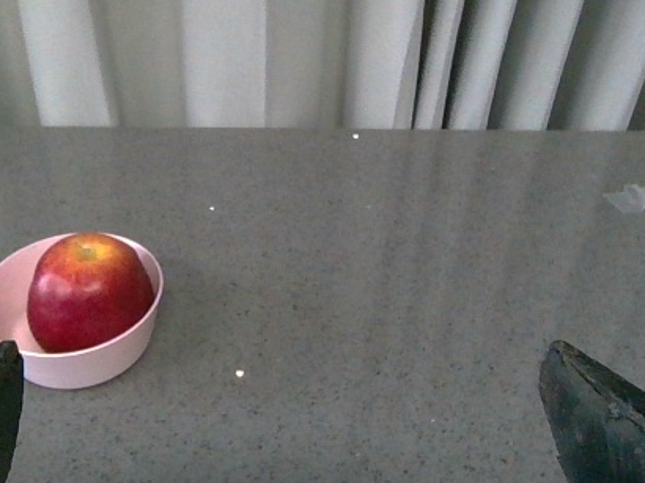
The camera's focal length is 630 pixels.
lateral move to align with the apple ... left 0.09 metres
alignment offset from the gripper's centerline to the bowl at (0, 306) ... left 0.16 metres; down 0.19 metres
